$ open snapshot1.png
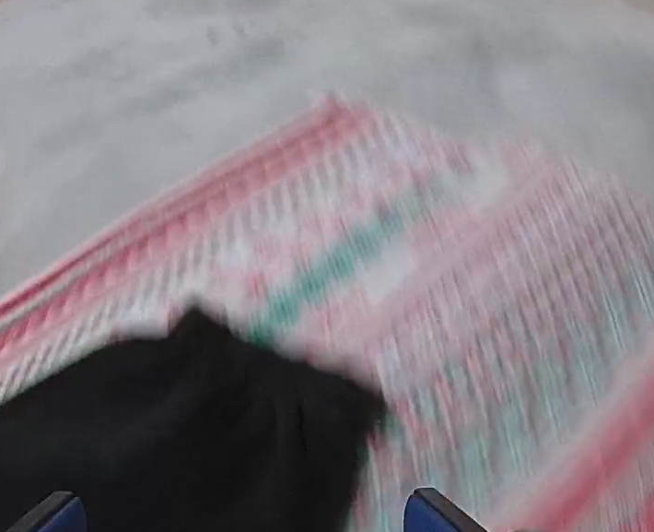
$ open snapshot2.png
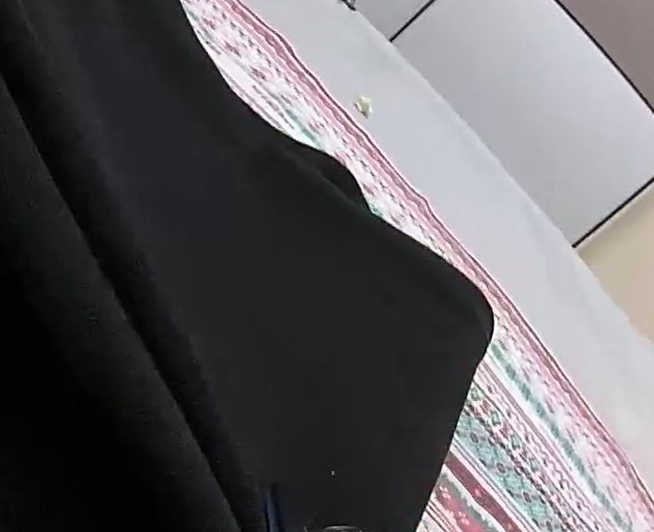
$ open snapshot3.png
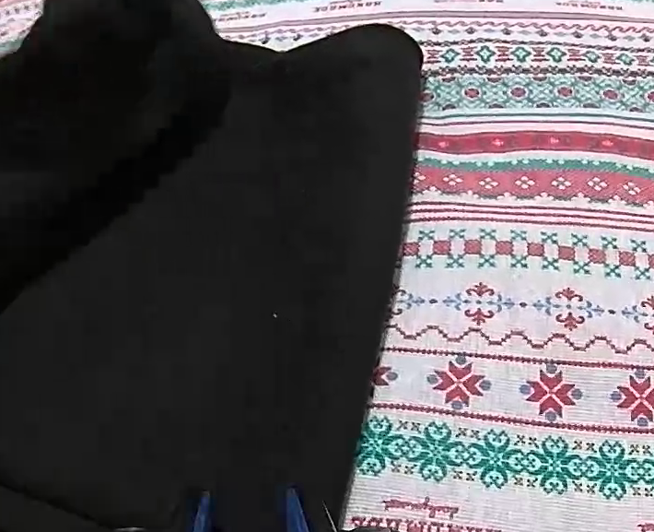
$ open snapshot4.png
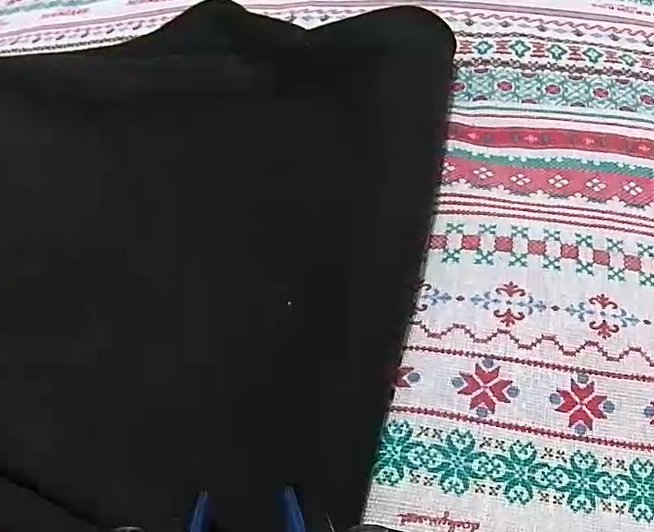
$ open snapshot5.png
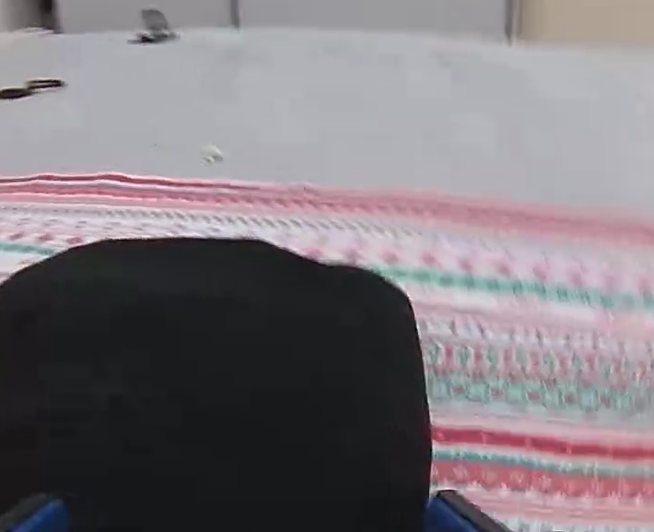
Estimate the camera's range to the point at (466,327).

About 44.3 cm.

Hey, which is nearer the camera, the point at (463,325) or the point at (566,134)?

The point at (463,325).

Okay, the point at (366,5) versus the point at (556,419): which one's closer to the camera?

The point at (556,419).

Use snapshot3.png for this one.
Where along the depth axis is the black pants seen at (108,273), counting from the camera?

About 19.6 cm.

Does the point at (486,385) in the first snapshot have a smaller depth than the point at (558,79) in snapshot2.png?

Yes.

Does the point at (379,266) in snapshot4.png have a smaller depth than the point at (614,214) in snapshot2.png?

Yes.

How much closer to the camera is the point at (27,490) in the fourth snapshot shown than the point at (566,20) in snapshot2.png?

175.8 cm.

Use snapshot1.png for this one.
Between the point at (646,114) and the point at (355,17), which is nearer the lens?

The point at (646,114).

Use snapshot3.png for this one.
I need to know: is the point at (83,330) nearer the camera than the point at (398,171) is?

Yes.

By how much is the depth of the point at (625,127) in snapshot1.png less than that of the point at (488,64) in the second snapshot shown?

165.2 cm.

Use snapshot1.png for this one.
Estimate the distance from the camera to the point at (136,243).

About 37.1 cm.

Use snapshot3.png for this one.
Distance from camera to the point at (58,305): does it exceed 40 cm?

No.

